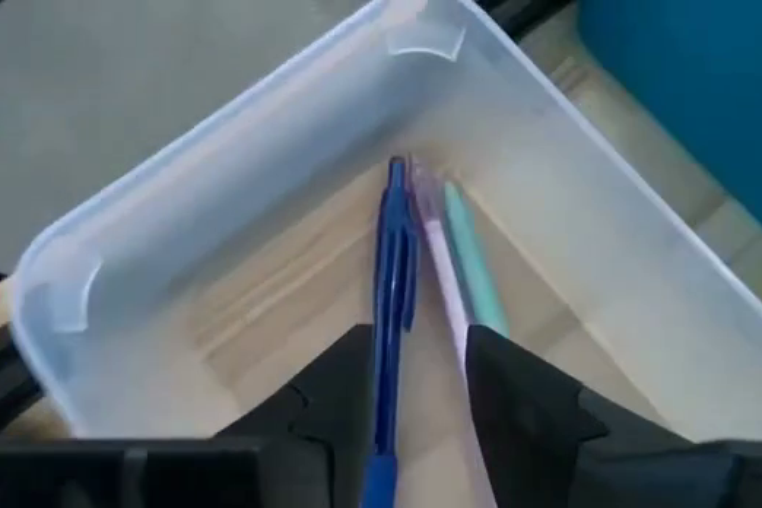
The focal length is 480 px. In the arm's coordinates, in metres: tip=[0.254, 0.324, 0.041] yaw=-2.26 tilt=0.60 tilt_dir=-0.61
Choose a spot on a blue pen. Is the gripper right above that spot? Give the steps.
Blue pen: at (394, 278)
Spot straight below the gripper: (424, 360)
Offset right in the image ≈ -0.009 m
Offset up in the image ≈ 0.026 m
Image right, in the arm's axes = (cos(yaw), sin(yaw)) = (cos(-2.26), sin(-2.26)) = (-0.636, -0.772)
Image up, in the arm's axes = (-sin(yaw), cos(yaw)) = (0.772, -0.636)
Move = offset right × image right + offset up × image up = -0.009 × (-0.636, -0.772) + 0.026 × (0.772, -0.636) = (0.026, -0.010) m
Goal = tip + move = (0.254, 0.324) + (0.026, -0.010) = (0.280, 0.314) m
Length of the move = √(0.026² + (-0.010)²) = 0.028 m
Lined up (within 0.02 m)? 0.028 ≥ 0.02, so no
